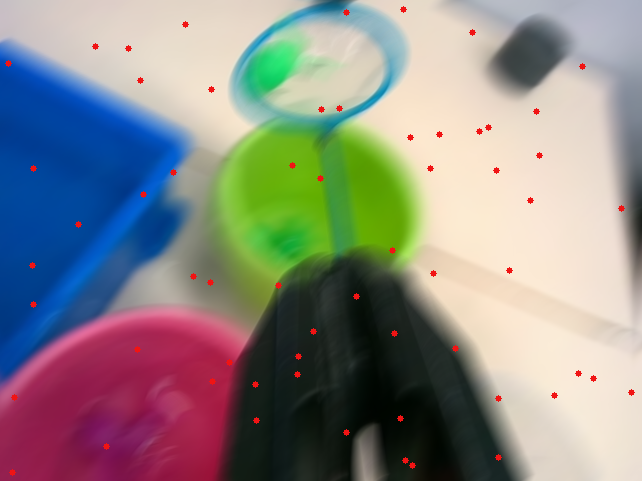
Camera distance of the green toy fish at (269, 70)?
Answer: 7.1 in
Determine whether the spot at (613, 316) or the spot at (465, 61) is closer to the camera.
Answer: the spot at (613, 316)
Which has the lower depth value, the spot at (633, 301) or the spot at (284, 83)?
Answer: the spot at (284, 83)
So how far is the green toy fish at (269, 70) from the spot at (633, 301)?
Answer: 14.5 in
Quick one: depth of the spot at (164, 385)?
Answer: 7.6 in
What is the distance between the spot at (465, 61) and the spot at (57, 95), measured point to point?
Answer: 16.5 in
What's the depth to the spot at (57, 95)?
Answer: 8.0 in
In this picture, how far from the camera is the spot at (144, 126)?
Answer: 7.9 in
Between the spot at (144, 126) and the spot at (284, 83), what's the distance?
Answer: 3.1 in
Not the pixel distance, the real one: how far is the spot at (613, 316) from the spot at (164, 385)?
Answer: 13.9 in
